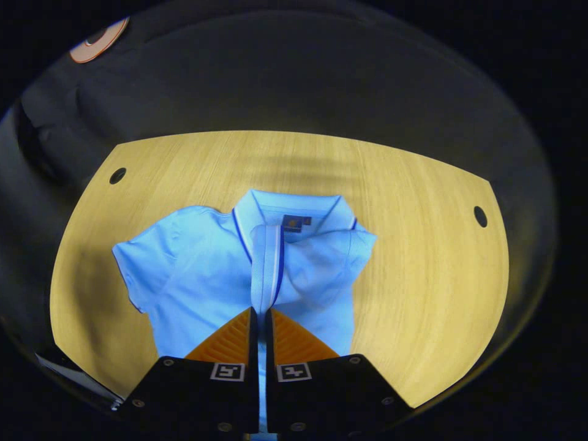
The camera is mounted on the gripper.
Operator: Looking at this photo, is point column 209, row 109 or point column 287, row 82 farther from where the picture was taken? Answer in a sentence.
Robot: From the camera's viewpoint, the farther of point column 209, row 109 and point column 287, row 82 is point column 209, row 109.
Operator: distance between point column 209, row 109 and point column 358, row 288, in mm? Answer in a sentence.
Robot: In the real scene, point column 209, row 109 and point column 358, row 288 are separated by 442 millimetres, point to point.
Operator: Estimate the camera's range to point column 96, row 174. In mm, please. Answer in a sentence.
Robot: Along the camera's viewing axis, point column 96, row 174 is 331 millimetres out.
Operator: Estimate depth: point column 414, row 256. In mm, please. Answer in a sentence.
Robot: Point column 414, row 256 appears at a camera distance of 257 millimetres.
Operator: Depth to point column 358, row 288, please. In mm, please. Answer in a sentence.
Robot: The distance between the camera and point column 358, row 288 comes out to 234 millimetres.
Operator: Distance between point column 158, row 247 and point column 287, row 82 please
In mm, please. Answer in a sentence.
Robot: Point column 158, row 247 and point column 287, row 82 are 377 millimetres apart.
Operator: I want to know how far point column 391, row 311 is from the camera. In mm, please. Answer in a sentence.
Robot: The z-distance from the camera to point column 391, row 311 is 217 millimetres.
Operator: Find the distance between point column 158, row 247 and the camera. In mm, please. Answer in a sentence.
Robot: In this image, the depth of point column 158, row 247 is roughly 245 millimetres.
